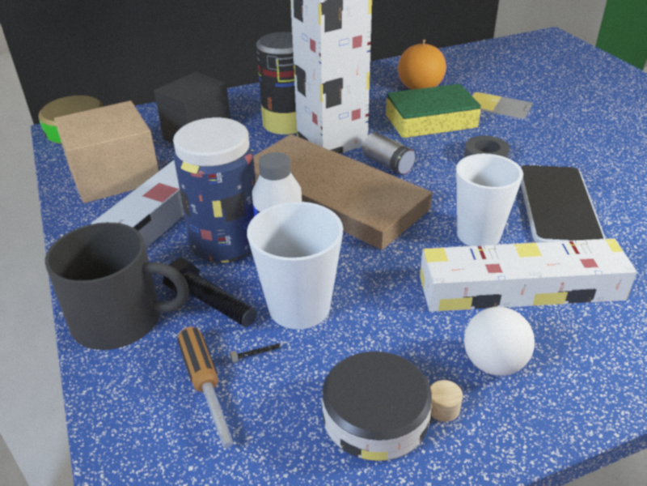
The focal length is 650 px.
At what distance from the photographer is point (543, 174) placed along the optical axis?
2.558 feet

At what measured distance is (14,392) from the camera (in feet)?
5.579

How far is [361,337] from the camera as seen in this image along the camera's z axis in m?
0.588

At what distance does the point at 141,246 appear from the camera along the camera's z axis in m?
0.567

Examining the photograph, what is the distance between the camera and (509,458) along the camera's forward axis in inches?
19.26

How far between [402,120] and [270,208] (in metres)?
0.335

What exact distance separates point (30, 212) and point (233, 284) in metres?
1.954

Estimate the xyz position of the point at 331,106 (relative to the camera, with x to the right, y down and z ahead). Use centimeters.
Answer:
(0.9, -16.7, 79.2)

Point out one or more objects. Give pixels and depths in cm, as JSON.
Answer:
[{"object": "bolt", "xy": [212, 294], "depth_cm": 60.3}, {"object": "card", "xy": [503, 105], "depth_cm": 93.8}, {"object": "battery", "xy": [389, 153], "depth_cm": 78.9}]

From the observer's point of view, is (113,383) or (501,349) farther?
(113,383)

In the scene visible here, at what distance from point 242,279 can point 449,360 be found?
221 millimetres

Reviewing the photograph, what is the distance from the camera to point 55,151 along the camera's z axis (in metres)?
0.860

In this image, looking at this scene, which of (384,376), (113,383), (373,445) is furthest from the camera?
(113,383)

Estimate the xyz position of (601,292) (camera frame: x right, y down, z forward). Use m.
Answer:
(0.262, 0.046, 0.610)

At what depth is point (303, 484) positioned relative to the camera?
47.5 centimetres

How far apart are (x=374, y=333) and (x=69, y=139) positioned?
1.366 feet

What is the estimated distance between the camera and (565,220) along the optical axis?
2.319 feet

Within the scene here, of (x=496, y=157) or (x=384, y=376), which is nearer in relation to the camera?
(x=384, y=376)
